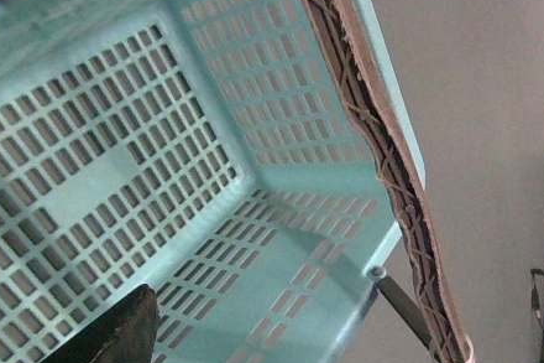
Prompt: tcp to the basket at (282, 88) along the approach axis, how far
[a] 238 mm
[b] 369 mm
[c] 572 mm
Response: b

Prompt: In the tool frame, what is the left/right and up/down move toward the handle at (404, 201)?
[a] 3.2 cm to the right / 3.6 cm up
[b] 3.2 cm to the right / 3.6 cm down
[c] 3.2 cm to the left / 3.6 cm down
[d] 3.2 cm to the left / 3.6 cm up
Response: b

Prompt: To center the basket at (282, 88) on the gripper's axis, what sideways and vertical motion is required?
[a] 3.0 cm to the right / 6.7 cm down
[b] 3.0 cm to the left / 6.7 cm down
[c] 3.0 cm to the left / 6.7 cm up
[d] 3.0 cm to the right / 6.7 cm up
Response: b

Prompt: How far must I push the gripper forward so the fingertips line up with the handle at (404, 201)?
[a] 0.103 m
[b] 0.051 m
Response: a

